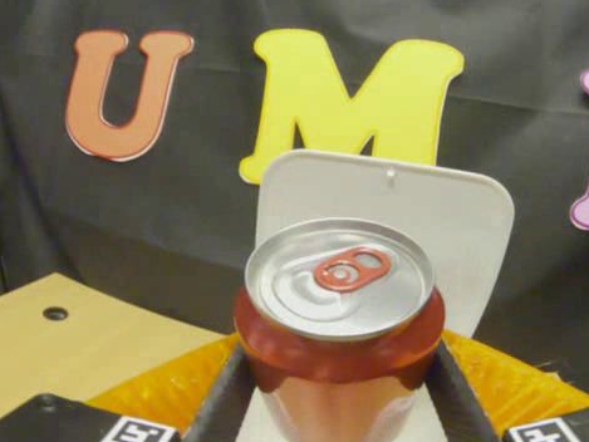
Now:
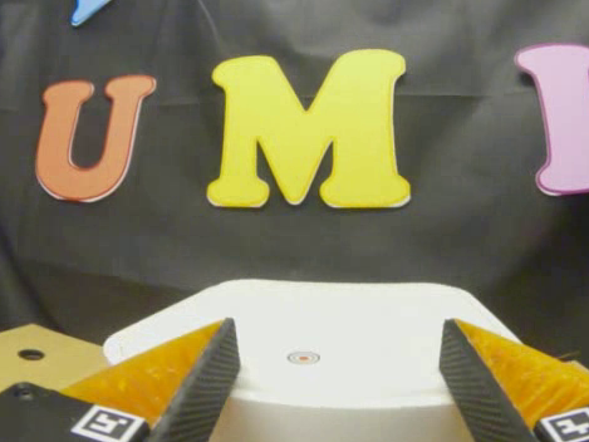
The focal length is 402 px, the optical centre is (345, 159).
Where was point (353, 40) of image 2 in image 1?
[411, 26]
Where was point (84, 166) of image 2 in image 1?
[115, 123]
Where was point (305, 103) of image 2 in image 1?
[351, 90]
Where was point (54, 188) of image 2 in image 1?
[84, 143]
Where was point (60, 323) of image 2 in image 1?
[84, 274]
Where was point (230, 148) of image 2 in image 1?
[267, 126]
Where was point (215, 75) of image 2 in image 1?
[257, 46]
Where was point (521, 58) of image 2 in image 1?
[588, 78]
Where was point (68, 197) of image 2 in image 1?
[97, 154]
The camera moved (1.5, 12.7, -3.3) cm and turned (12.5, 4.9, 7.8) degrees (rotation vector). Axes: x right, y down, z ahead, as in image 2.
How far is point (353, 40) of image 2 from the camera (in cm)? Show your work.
Match in image 1: (411, 26)
Lens distortion: too large to triangulate
Depth by eye ~ 69.7 cm
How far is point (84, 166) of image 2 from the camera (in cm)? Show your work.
Match in image 1: (115, 123)
Lens distortion: too large to triangulate
Depth by eye ~ 69.8 cm
